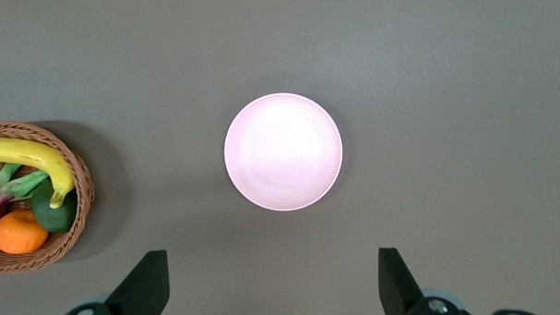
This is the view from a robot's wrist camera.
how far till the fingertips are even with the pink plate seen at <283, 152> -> 44.8 centimetres.
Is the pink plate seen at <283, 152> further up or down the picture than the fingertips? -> Up.
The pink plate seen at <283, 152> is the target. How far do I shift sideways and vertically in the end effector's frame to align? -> Left 0.9 centimetres, down 4.0 centimetres.
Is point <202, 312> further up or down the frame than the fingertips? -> Down.
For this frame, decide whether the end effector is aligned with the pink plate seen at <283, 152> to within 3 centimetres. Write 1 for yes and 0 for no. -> 0
